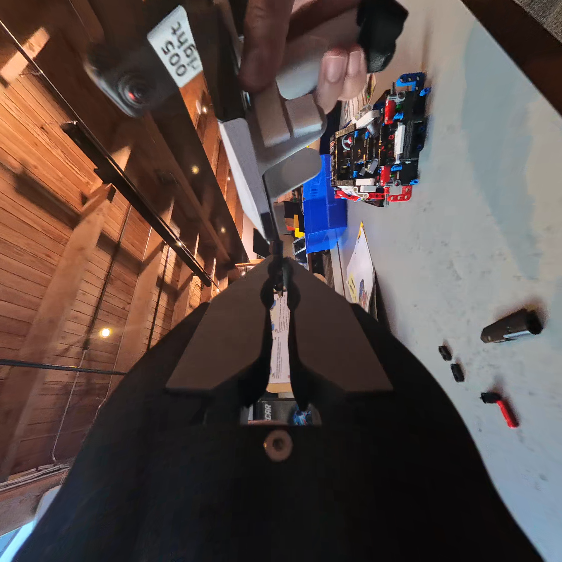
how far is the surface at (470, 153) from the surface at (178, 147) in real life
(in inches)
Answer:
208.4
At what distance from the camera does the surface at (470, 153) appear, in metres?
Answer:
0.178
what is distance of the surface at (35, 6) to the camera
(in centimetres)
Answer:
238.2
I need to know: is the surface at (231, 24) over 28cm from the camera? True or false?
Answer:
False
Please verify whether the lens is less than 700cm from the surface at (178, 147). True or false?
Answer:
True
